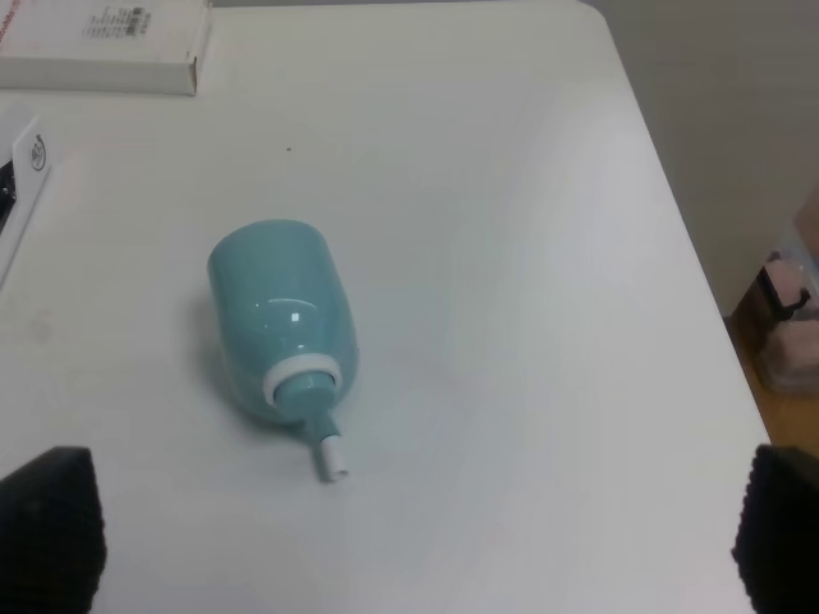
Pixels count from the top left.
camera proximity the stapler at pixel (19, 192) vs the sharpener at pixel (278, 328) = The sharpener
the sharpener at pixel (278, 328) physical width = 62 millimetres
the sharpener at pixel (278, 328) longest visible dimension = 114 millimetres
